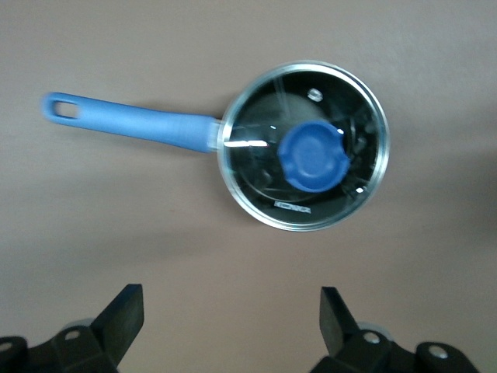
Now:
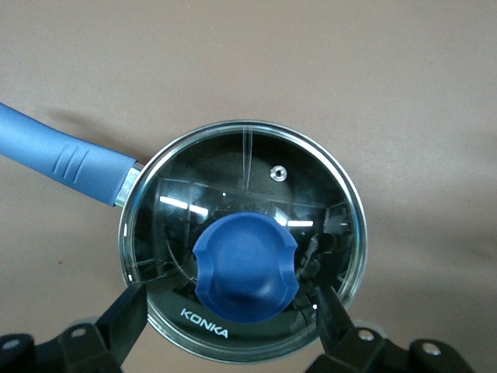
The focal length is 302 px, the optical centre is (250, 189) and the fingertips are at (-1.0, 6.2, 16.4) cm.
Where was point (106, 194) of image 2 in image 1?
[203, 145]
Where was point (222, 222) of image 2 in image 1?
[291, 134]
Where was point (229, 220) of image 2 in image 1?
[295, 132]
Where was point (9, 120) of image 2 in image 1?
[125, 111]
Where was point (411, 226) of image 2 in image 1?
[421, 111]
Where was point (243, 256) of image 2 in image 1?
[309, 151]
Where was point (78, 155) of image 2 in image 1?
[181, 122]
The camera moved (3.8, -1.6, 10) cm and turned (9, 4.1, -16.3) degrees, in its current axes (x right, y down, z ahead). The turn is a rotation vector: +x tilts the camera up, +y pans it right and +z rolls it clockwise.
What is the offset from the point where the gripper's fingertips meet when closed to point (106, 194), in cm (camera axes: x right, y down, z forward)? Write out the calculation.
Same point in image 1: (203, 145)
Lens distortion: small
Without the rotation = (203, 145) rotated by (-9, -4.1, 16.3) degrees = (189, 177)
Disparity in x = 189 − 106 = 83 px
Pixels from centre = 189 − 250 = -61 px
Depth = (focal length × move right − pixels from centre × move ahead) ÷ disparity = (302 × 3.8 − (-61) × 10) ÷ 83 = (1147.6 − (-610)) ÷ 83 = 1757.6 ÷ 83 = 21.2 cm
Right of the camera ≈ -10.3 cm
Down from the camera ≈ 0.3 cm
Offset = (right, down, depth) − fingertips = (-10.3, 0.3, 21.2) − (-1.0, 6.2, 16.4) = (-9.3, -5.9, 4.8) cm
Between the fingers? no
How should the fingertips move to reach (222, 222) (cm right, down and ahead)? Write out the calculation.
Same point in image 1: (291, 134)
Lens distortion: small
Without the rotation = (291, 134) rotated by (-9, -4.1, 16.3) degrees = (276, 192)
Disparity in x = 276 − 222 = 54 px
Pixels from centre = 276 − 250 = 26 px
Depth = (focal length × move right − pixels from centre × move ahead) ÷ disparity = (302 × 3.8 − 26 × 10) ÷ 54 = (1147.6 − 260) ÷ 54 = 887.6 ÷ 54 = 16.4 cm
Right of the camera = (x − centre x) × depth ÷ focal length = (222 − 250) × 16.4 ÷ 302 = -1.5 cm
Down from the camera = (y − centre y) × depth ÷ focal length = (222 − 189) × 16.4 ÷ 302 = 1.8 cm
Offset = (right, down, depth) − fingertips = (-1.5, 1.8, 16.4) − (-1.0, 6.2, 16.4) = (-0.5, -4.4, 0.0) cm
Between the fingers? no
